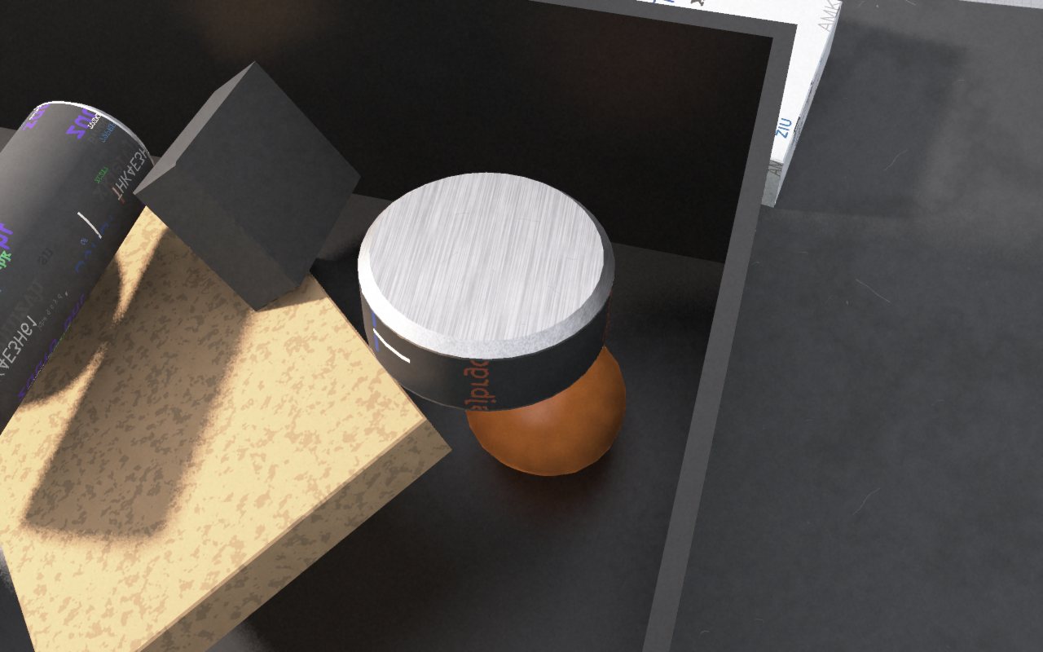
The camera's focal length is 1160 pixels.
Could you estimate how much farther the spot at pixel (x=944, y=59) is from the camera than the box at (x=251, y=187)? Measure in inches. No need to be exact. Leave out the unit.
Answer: 7
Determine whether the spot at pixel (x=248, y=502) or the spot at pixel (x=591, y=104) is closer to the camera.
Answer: spot at pixel (x=248, y=502)
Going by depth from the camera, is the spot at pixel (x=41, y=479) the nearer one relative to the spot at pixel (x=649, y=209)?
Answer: Yes
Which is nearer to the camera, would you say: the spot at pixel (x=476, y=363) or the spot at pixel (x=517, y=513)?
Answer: spot at pixel (x=476, y=363)
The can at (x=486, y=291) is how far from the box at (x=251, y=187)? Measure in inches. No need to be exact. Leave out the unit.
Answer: 4
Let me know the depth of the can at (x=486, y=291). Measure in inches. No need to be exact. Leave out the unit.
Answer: 15
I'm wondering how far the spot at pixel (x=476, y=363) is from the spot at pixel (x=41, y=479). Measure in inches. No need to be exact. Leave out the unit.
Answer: 7
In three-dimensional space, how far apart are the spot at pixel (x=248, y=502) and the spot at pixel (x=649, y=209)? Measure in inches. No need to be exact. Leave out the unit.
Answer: 9
